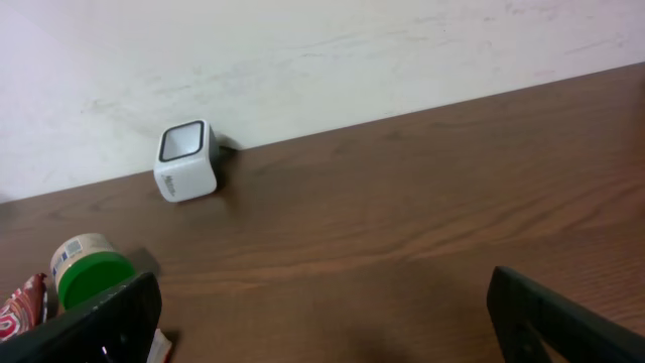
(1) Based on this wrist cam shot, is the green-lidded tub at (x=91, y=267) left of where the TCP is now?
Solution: Yes
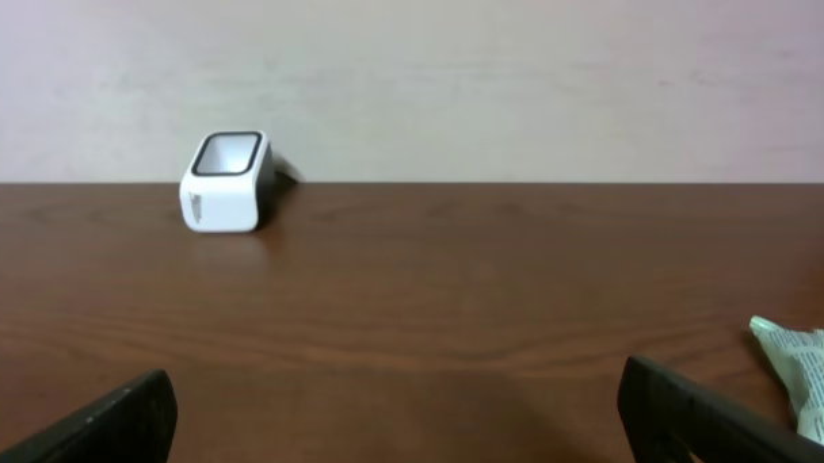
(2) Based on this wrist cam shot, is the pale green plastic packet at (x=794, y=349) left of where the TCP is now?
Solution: No
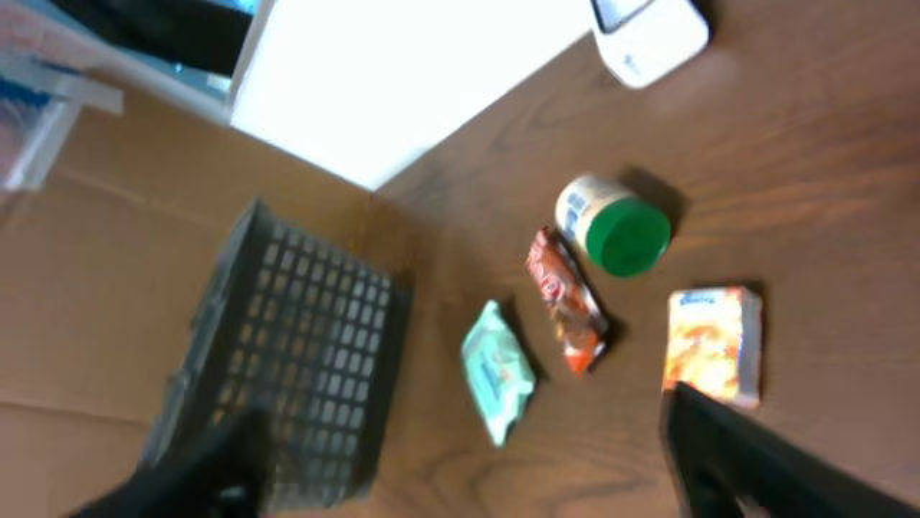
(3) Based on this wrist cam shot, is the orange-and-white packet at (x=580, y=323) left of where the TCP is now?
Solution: No
